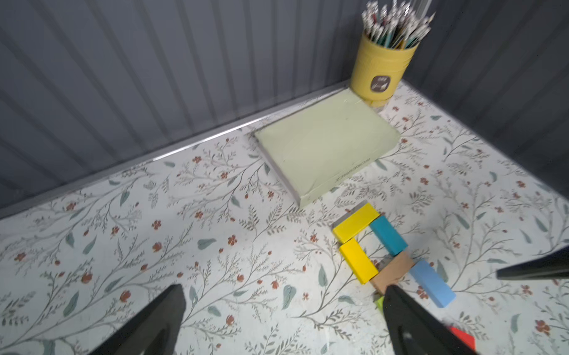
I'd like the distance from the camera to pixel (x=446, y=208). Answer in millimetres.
403 millimetres

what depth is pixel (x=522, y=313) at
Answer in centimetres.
31.4 centimetres

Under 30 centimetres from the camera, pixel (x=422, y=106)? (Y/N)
N

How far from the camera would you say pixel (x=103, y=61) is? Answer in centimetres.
33.4 centimetres

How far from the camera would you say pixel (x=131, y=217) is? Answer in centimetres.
38.3 centimetres

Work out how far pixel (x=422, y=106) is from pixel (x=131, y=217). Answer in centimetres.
71.6 centimetres

